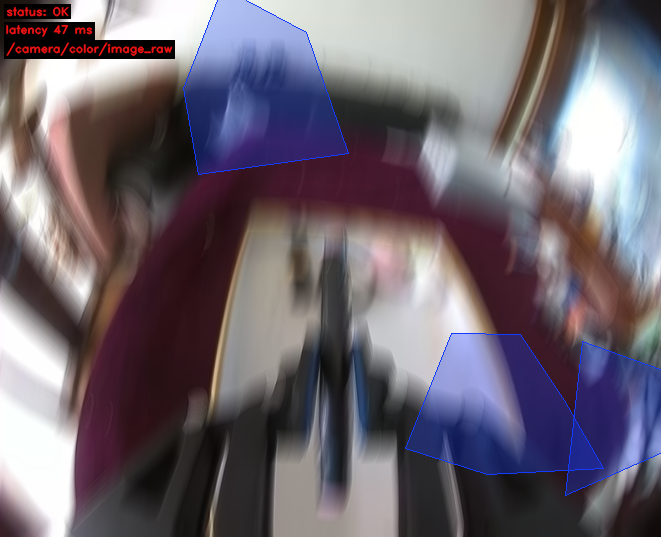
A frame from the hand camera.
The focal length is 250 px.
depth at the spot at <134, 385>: 5.4 inches
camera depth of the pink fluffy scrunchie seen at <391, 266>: 10.0 inches
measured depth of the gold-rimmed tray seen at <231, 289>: 7.1 inches
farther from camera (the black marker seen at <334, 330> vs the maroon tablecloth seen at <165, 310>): the maroon tablecloth
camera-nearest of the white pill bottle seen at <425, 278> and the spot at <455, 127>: the white pill bottle seen at <425, 278>
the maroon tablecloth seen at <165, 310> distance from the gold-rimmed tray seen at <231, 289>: 2.9 inches
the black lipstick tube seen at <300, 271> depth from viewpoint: 9.4 inches
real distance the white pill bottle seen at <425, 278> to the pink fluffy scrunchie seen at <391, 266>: 1.6 inches
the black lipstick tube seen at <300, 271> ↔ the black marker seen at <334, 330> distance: 5.1 inches
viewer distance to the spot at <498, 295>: 12.2 inches
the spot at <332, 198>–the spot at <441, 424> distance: 13.9 inches
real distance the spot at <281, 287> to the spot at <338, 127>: 49.6 inches
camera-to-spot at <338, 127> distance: 46.6 inches
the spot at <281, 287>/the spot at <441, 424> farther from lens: the spot at <281, 287>
